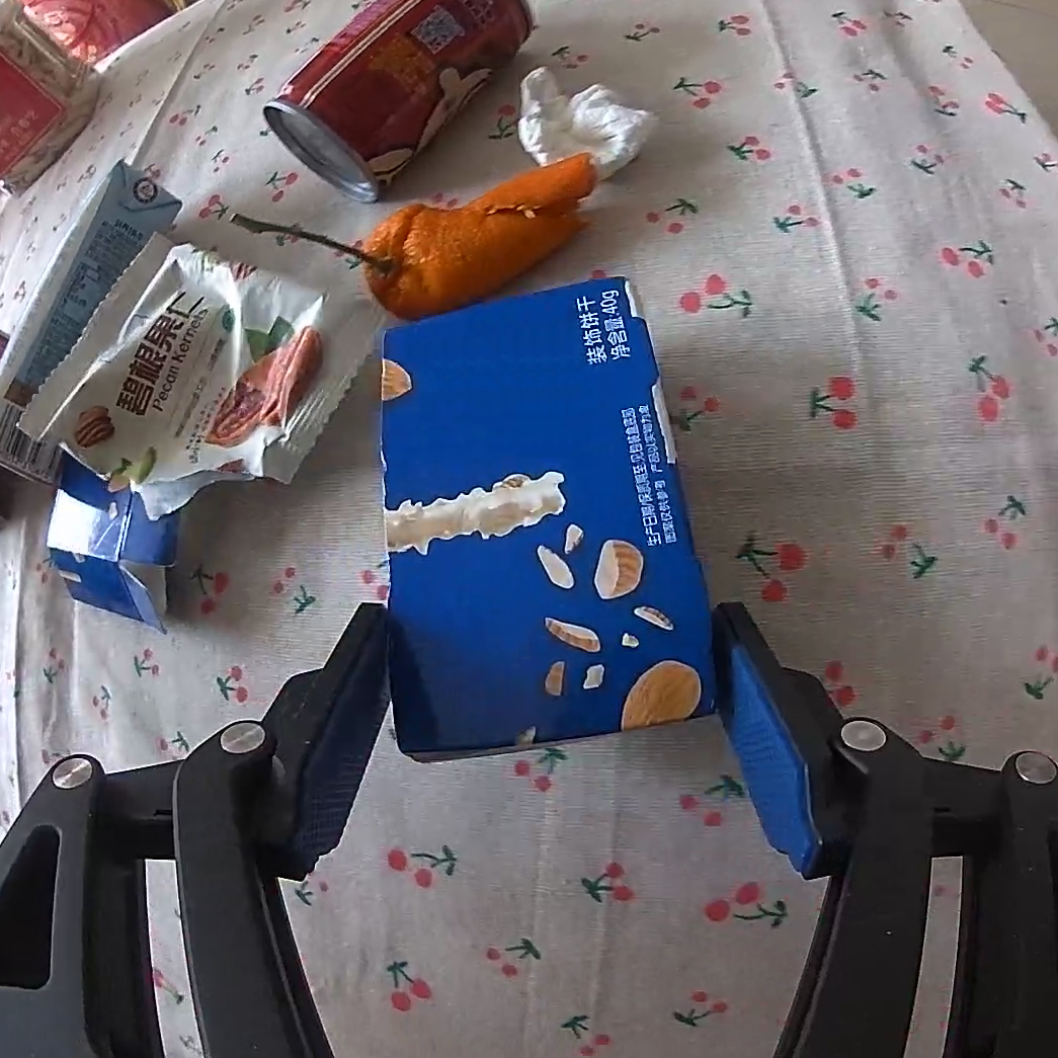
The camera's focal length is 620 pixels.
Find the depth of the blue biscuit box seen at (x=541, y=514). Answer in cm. 11.1
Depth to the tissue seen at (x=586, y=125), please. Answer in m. 0.163
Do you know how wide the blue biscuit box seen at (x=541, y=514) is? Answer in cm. 5.5
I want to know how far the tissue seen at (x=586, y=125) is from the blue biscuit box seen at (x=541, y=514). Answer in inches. 4.7
